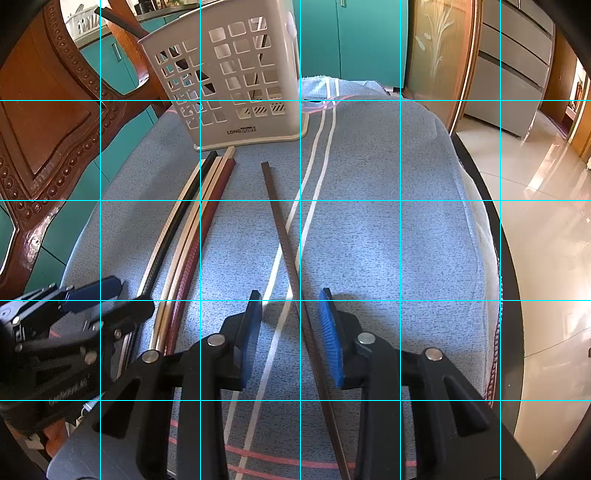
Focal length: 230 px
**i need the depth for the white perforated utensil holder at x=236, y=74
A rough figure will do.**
155 mm

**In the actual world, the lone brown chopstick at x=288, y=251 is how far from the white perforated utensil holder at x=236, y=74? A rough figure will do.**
158 mm

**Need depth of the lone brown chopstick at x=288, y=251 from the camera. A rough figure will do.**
144 mm

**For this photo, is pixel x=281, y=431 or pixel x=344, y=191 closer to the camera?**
Pixel x=281, y=431

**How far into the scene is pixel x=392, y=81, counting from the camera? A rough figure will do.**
1113 mm

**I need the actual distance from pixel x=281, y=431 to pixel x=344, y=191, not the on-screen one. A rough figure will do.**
162 mm

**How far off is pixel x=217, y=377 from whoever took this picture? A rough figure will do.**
60 mm

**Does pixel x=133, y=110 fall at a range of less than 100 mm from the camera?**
No

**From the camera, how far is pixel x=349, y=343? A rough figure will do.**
77 mm

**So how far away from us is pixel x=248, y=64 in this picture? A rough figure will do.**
147 mm

